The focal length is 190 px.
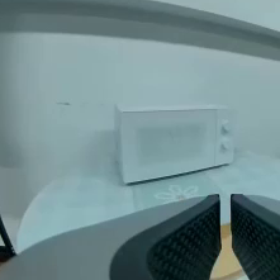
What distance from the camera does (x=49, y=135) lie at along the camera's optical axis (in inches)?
40.31

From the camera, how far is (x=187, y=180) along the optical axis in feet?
2.27

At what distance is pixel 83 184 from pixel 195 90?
72.0 cm

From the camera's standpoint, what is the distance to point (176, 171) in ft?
2.33

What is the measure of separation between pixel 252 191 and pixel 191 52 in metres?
0.79

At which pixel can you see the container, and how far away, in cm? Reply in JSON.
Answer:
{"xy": [223, 261], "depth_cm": 31.0}

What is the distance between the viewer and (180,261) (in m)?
0.08

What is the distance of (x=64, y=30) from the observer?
89.7 cm

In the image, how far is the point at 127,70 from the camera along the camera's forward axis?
96.7 cm

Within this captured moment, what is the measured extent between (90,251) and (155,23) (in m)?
1.06

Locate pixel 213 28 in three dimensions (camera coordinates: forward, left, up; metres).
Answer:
(0.921, -0.381, 0.641)

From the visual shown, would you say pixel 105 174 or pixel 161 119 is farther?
pixel 105 174

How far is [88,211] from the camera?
0.57 m

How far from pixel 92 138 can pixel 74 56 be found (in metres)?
0.41

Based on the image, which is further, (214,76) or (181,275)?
(214,76)

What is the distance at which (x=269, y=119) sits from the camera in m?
1.10

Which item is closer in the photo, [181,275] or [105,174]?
[181,275]

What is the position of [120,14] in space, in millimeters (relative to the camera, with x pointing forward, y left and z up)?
(888, 138, 618)
